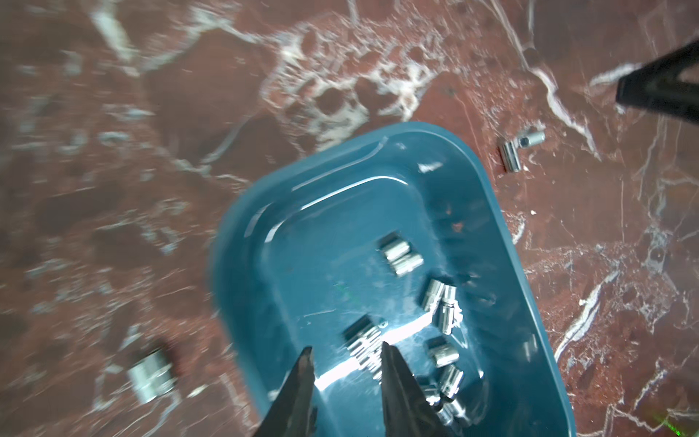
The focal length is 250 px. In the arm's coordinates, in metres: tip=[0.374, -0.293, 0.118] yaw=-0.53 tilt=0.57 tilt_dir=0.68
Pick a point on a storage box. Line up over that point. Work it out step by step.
Storage box: pixel (242, 265)
Where the gripper would land: (321, 294)
Offset right in the picture ≈ -0.052 m
Offset up in the picture ≈ 0.027 m
Picture right, in the arm's axes = (cos(yaw), sin(yaw)) = (cos(-0.53), sin(-0.53)) = (0.863, -0.506)
Picture up, in the arm's axes = (-sin(yaw), cos(yaw)) = (0.506, 0.863)
Move = offset right × picture right + offset up × picture up = -0.052 × (0.863, -0.506) + 0.027 × (0.506, 0.863) = (-0.031, 0.050) m
Target = tip + move = (0.374, -0.293) + (-0.031, 0.050) = (0.343, -0.243) m
Distance to move = √((-0.031)² + 0.050²) = 0.059 m
Lined up before moving (within 0.02 m)? 0.059 ≥ 0.02, so no
